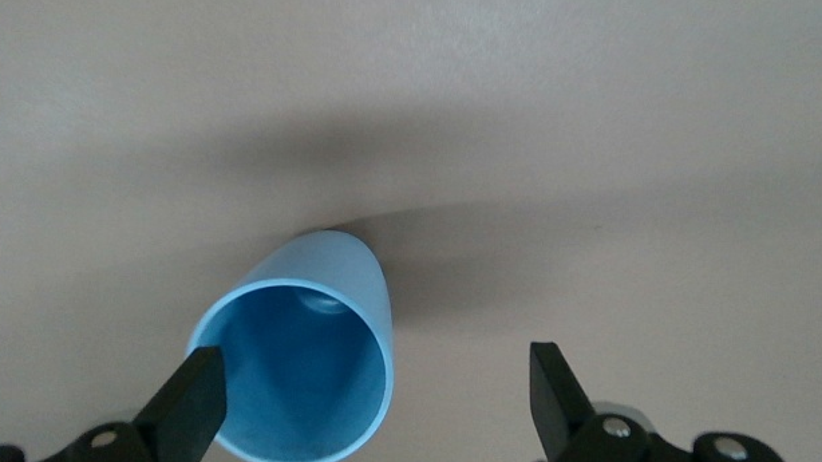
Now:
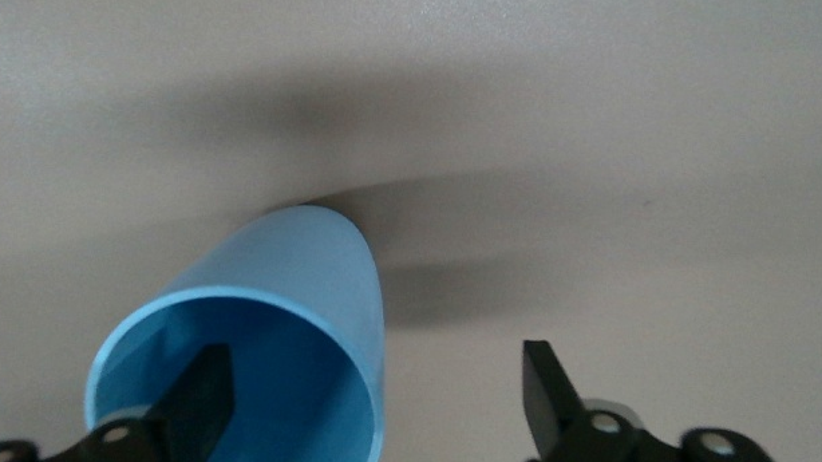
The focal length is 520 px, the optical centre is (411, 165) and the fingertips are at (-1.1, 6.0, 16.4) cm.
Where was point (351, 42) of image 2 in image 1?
[365, 95]
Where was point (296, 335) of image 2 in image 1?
[327, 321]
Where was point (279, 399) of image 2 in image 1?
[313, 377]
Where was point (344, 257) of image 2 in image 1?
[364, 267]
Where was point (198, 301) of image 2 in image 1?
[258, 292]
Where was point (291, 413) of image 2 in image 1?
[322, 386]
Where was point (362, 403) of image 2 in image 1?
[378, 374]
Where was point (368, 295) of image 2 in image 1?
[382, 295]
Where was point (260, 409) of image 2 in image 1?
[299, 383]
